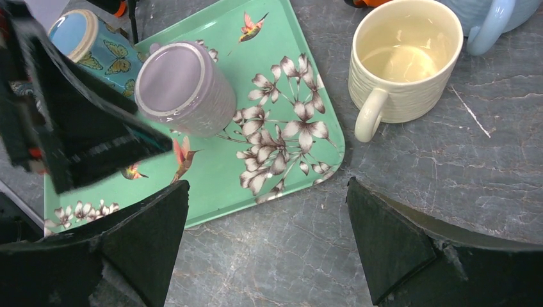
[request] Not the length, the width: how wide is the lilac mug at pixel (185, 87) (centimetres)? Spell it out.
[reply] twelve centimetres
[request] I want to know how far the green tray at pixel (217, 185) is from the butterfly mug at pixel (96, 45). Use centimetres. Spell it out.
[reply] twenty-two centimetres
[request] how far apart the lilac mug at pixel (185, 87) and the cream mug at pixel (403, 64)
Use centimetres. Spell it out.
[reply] twenty-five centimetres
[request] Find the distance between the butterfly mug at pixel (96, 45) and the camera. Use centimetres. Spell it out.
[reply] thirty-three centimetres
